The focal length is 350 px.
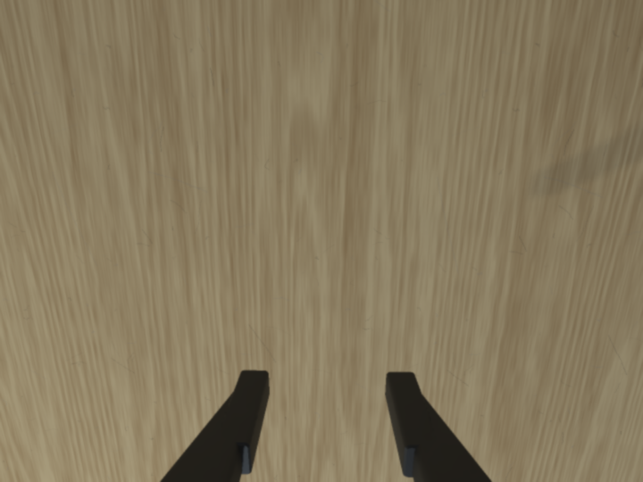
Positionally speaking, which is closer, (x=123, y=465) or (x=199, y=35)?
(x=199, y=35)

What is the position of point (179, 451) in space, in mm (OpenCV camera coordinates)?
(-90, 132, 217)

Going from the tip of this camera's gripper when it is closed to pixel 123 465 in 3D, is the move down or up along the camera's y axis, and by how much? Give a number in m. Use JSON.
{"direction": "down", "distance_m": 0.097}

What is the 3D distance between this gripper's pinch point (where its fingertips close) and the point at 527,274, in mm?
126

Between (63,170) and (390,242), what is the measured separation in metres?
0.171

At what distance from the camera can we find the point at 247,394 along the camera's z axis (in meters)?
0.101

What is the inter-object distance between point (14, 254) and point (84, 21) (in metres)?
0.127

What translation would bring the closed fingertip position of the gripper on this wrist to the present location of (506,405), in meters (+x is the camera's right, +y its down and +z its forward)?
(0.104, 0.048, 0.084)

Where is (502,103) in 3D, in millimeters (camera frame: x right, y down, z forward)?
(83, -63, 158)

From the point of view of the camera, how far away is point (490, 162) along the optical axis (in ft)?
0.542

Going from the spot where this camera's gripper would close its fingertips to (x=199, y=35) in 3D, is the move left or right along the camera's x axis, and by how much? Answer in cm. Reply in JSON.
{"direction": "left", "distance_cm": 5.7}

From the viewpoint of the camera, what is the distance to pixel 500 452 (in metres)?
0.206

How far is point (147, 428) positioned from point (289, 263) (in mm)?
142

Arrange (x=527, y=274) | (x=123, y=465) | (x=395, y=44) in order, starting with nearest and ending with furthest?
(x=395, y=44), (x=527, y=274), (x=123, y=465)

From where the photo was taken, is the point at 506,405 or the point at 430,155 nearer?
the point at 430,155

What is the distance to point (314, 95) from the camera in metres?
0.161

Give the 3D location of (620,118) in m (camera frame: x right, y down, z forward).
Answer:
(0.137, -0.056, 0.158)

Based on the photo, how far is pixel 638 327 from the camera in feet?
0.599

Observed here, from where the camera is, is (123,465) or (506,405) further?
(123,465)

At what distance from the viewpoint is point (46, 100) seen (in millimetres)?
168

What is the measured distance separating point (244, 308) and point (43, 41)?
15.9 centimetres

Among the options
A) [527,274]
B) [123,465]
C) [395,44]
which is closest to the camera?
[395,44]

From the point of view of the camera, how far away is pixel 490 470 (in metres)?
0.210

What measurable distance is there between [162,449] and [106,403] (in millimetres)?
45

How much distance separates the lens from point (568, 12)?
148mm

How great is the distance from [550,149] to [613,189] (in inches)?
1.46

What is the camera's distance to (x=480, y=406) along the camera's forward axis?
199mm
